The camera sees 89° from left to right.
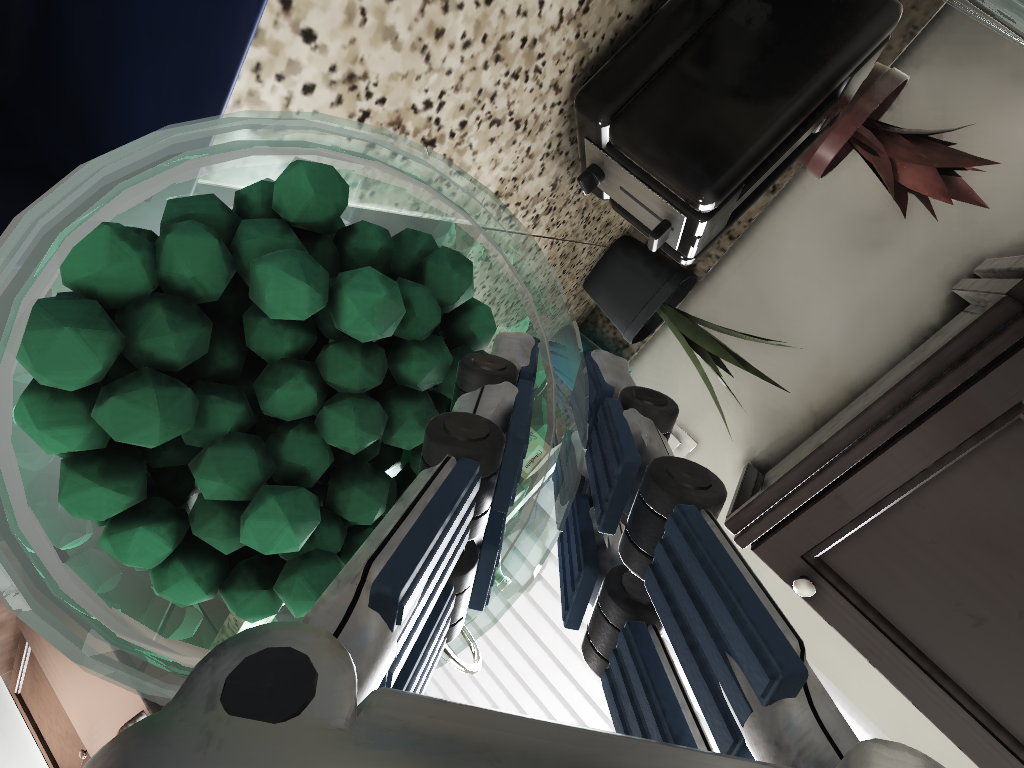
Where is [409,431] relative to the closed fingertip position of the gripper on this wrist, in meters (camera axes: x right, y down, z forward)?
(-0.041, -0.002, 0.013)

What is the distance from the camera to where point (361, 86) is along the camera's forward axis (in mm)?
361

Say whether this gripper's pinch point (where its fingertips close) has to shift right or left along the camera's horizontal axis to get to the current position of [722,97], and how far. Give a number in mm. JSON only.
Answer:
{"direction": "right", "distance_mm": 192}

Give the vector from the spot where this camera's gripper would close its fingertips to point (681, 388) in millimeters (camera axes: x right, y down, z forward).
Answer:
(376, -6, 1038)

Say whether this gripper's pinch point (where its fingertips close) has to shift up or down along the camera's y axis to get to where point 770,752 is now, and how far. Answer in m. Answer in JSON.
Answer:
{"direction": "down", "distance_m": 0.027}

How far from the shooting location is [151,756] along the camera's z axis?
0.125 feet

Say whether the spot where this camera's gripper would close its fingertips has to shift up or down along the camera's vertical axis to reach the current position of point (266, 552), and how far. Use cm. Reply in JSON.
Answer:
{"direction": "down", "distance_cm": 2.6}

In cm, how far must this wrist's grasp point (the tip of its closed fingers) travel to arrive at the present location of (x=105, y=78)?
22.3

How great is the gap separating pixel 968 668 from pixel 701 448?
1.837ft

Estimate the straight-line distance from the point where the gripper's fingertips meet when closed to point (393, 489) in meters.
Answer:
0.060

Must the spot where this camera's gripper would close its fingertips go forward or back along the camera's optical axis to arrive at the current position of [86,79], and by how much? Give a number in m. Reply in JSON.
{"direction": "forward", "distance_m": 0.061}

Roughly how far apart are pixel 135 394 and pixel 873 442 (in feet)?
2.845

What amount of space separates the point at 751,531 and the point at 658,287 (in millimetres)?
444

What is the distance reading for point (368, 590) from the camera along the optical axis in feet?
0.204

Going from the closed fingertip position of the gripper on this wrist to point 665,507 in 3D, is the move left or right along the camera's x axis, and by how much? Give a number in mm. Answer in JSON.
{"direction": "right", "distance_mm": 17}

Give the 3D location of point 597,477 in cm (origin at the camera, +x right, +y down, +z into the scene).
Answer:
(1.9, 2.1, 11.7)

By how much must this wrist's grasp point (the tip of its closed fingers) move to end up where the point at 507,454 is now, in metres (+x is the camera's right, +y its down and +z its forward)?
(-0.011, -0.003, -0.046)

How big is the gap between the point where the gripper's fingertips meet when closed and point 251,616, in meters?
0.099

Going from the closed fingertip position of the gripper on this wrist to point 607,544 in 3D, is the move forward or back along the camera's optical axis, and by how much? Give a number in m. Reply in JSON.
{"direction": "back", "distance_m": 0.027}

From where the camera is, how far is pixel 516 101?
1.613 feet
